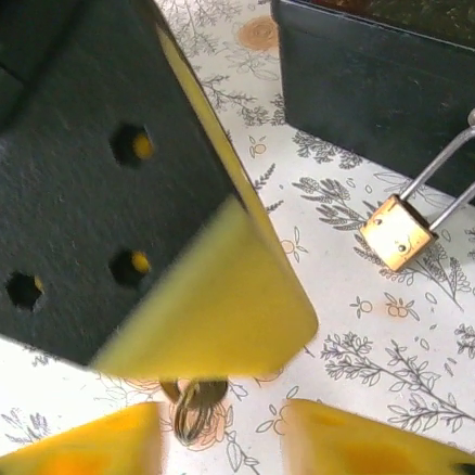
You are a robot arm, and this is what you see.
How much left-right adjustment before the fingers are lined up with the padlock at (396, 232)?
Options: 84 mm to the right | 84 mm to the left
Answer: 84 mm to the right
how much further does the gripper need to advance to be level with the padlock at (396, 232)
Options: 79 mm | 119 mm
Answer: 119 mm
